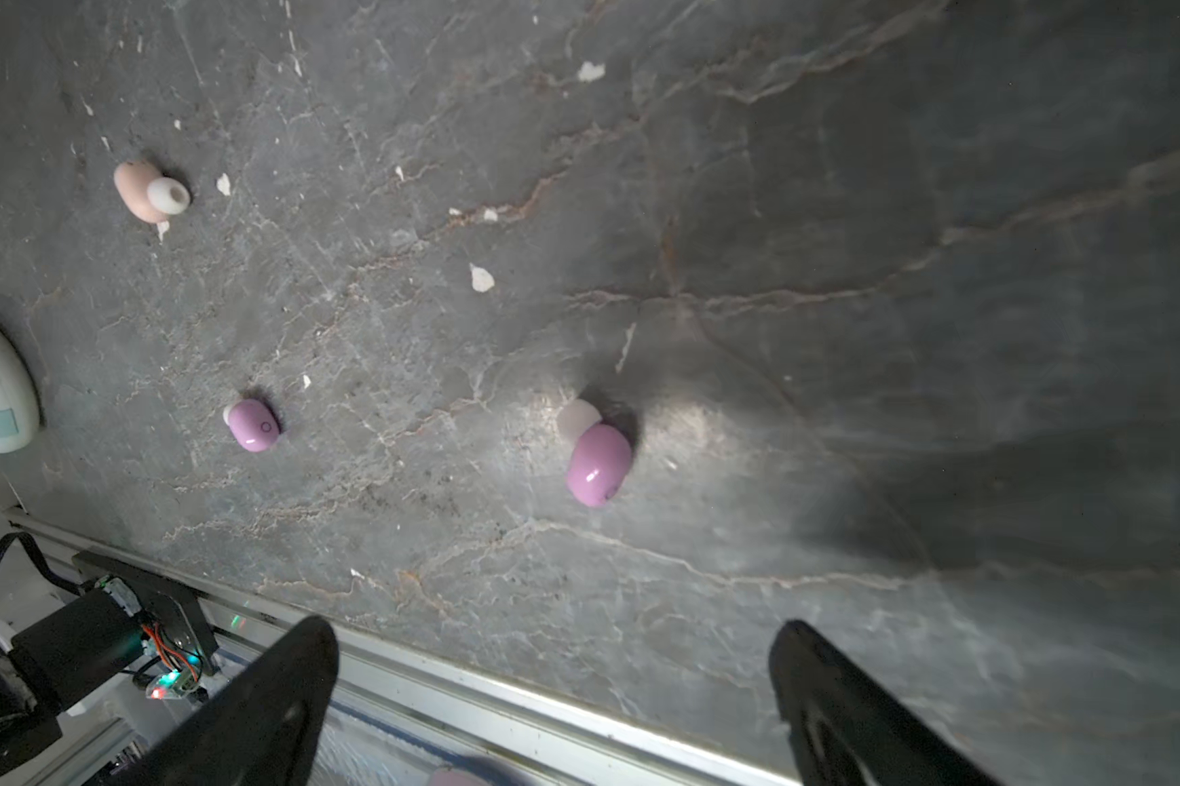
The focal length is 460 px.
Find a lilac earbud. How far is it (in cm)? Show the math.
Location: (252, 422)
Opposite edges: (239, 402), (267, 448)
Span in pixels = √((267 - 239)² + (448 - 402)²) = 54 px
Actual span ≈ 2.2 cm
Depth = focal length · actual span / span in pixels = 460 · 2.2 / 54 = 18.7 cm
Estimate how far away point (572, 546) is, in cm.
15.0
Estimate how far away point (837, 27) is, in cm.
8.1
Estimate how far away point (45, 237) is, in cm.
24.4
